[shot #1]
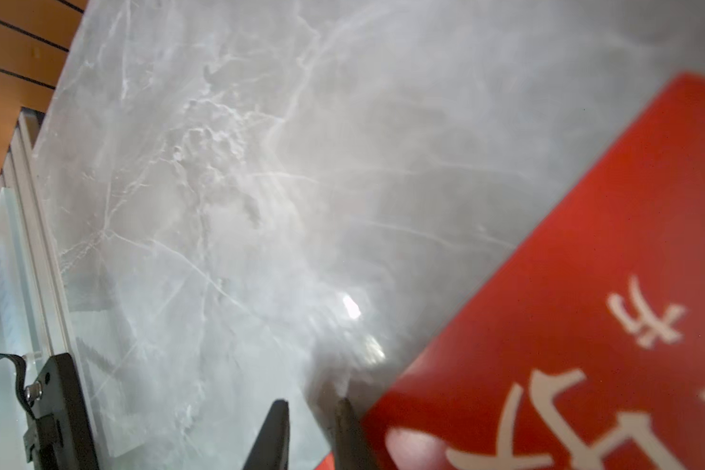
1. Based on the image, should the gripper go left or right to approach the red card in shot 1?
Right.
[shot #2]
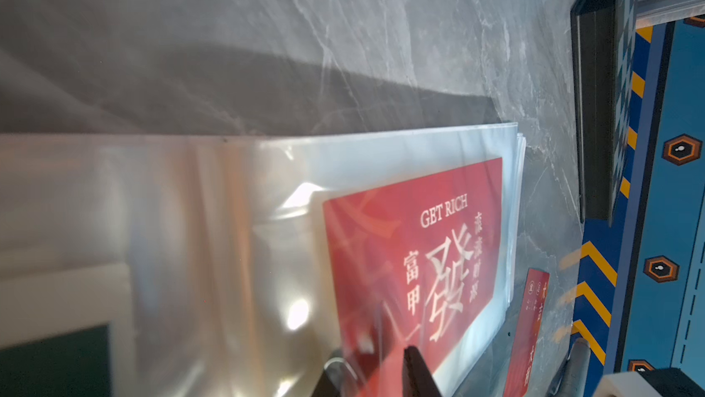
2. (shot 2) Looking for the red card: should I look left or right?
Right.
